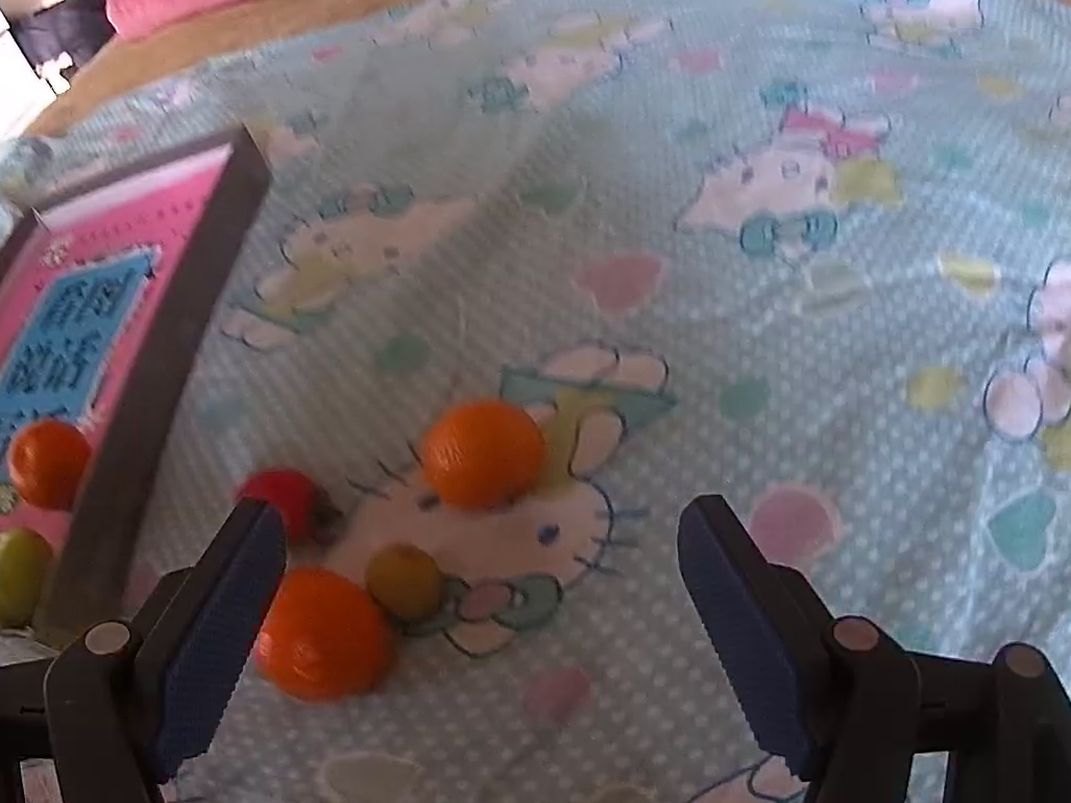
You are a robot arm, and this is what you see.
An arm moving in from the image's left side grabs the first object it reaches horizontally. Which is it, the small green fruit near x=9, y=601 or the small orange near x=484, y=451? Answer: the small green fruit
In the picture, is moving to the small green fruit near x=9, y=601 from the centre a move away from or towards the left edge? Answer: towards
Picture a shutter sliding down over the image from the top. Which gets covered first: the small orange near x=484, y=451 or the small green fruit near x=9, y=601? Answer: the small orange
